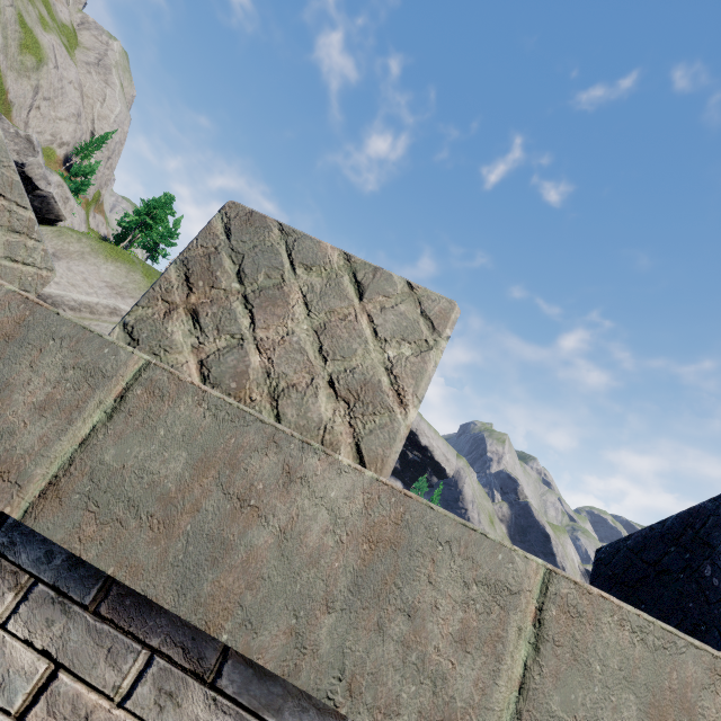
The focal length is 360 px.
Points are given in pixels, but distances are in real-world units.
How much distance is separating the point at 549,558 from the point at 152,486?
99.4m

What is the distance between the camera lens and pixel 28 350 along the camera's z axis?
44.4 inches

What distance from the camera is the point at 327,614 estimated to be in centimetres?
93

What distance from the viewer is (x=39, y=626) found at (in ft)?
3.08

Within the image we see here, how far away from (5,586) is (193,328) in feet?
3.28

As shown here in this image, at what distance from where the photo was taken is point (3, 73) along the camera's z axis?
43500mm

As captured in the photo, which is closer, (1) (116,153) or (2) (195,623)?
(2) (195,623)

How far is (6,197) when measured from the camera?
7.92 feet

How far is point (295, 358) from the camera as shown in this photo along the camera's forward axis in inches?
62.2

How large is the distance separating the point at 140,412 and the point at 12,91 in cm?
6977

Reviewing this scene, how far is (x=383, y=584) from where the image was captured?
97 cm

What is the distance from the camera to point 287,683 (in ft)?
3.04

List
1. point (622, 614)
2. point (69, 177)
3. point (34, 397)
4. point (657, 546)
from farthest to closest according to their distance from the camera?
point (69, 177) > point (657, 546) > point (34, 397) > point (622, 614)

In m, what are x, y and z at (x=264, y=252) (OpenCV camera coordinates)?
(-0.48, -0.53, 1.78)

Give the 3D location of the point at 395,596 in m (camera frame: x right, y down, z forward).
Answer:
(0.09, 0.63, 0.96)

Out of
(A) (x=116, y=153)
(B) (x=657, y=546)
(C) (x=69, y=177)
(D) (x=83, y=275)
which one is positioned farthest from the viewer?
(A) (x=116, y=153)

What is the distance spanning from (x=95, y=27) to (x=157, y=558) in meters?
109

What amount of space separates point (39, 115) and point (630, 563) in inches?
2917

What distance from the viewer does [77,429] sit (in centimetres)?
105

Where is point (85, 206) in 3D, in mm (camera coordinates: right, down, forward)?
(-43193, -24114, 56531)

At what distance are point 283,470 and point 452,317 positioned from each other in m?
1.10

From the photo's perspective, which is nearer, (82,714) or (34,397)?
(82,714)

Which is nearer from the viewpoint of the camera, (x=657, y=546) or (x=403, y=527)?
(x=403, y=527)
